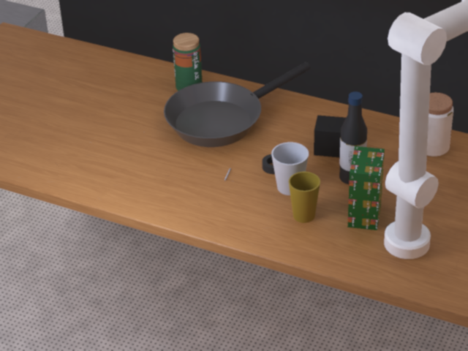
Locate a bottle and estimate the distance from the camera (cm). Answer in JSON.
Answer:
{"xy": [352, 134], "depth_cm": 268.2}

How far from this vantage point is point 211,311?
3768 millimetres

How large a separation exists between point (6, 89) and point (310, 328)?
4.032 ft

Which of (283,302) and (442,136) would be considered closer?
(442,136)

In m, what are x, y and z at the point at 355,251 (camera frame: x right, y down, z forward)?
(0.264, 0.165, 2.592)

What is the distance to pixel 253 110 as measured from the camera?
297.5 cm

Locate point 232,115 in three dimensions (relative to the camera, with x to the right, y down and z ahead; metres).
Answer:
(-0.005, -0.151, 2.992)

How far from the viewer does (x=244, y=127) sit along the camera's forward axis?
294.9 centimetres

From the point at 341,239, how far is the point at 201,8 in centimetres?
106.5

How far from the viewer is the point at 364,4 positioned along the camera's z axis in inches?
125.15

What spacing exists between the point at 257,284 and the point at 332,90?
778mm

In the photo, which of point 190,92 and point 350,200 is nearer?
point 350,200

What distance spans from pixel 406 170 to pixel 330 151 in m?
0.423

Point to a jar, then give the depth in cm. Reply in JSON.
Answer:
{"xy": [186, 60], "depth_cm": 300.3}

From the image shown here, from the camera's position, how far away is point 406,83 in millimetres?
2304

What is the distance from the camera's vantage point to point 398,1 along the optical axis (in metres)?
3.127

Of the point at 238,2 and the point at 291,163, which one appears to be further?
the point at 238,2

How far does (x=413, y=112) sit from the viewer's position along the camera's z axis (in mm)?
2339

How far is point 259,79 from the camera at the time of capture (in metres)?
3.489
